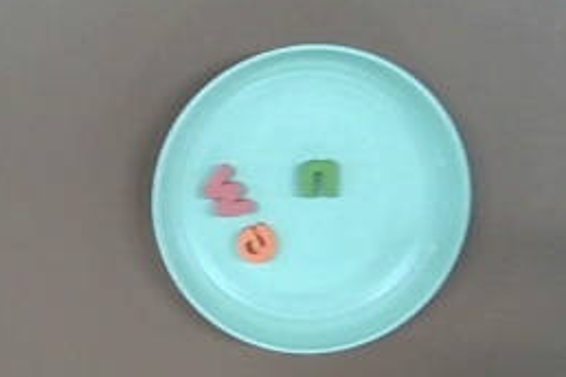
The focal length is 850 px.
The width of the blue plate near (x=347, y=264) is 199 mm.
